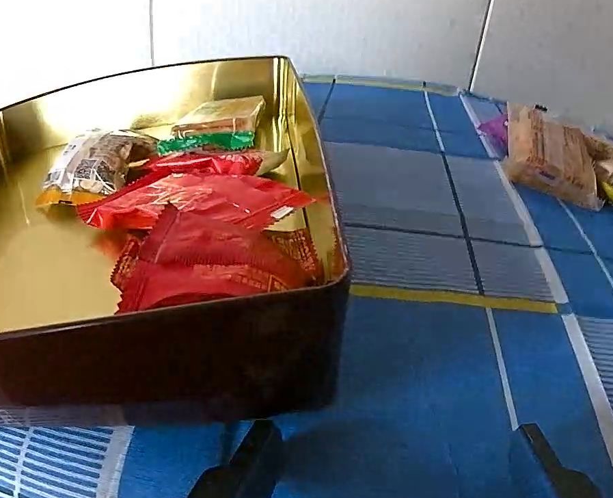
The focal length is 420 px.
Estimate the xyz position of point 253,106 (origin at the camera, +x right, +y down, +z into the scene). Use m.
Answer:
(-0.038, -0.095, 0.270)

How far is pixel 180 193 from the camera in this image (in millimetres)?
184

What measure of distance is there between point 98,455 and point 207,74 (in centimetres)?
28.6

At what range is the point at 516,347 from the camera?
149 mm

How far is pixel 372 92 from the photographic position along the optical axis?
39.8 centimetres

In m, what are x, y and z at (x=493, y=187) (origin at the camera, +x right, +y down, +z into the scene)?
(0.119, -0.043, 0.254)

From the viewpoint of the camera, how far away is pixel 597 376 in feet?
0.440

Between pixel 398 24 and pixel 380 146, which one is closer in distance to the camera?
pixel 380 146

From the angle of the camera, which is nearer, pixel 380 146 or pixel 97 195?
pixel 97 195

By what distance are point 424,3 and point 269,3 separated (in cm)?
17.3

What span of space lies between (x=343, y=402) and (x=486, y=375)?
5.5 centimetres

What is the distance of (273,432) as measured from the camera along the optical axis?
10.6 cm

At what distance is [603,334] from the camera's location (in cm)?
15.2

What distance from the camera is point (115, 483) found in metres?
0.108

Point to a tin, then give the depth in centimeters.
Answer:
(125,360), 9.9 centimeters

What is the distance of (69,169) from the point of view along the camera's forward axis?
229mm

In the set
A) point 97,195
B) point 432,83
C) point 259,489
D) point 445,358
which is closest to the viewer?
point 259,489

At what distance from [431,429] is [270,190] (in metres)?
0.117
